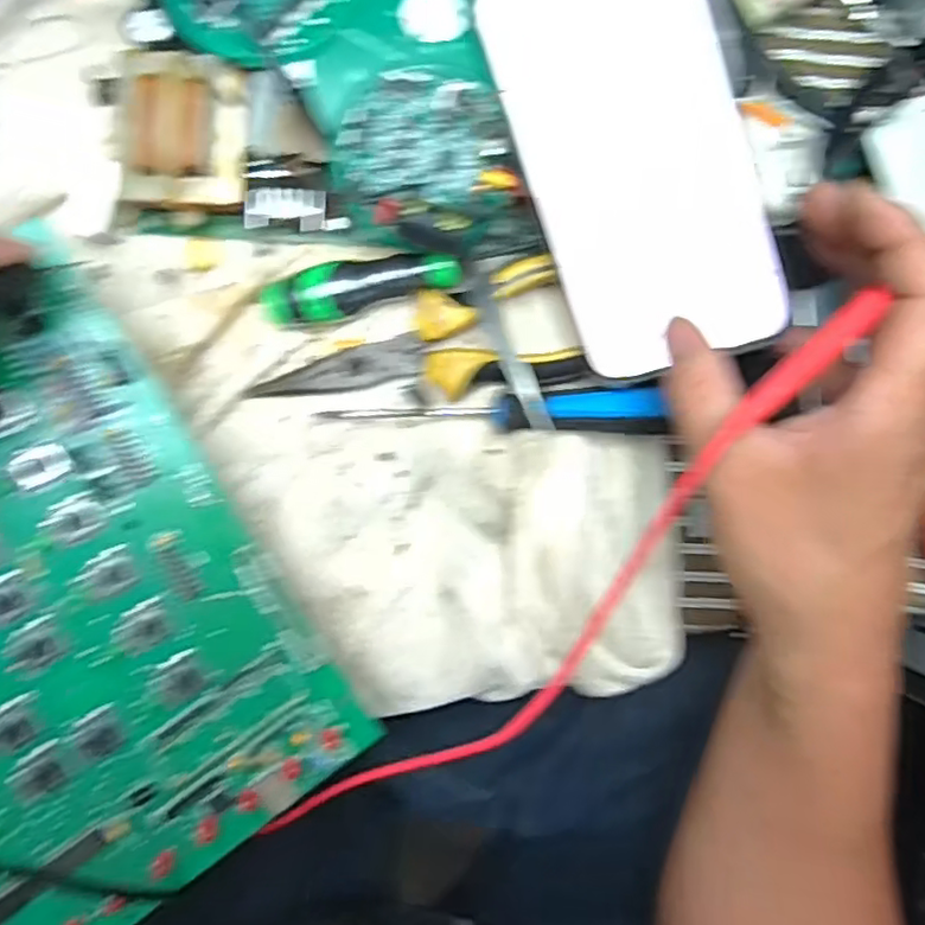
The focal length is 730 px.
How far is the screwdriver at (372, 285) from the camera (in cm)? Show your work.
Opposite edges: (264, 310), (454, 259)
Actual span across the view: about 8.3 cm
Span in pixels = sqrt((454 - 264)^2 + (310 - 259)^2) = 197 px
Distance from the camera = focal length * actual span / span in pixels = 730 * 8.3 / 197 = 30.8 cm
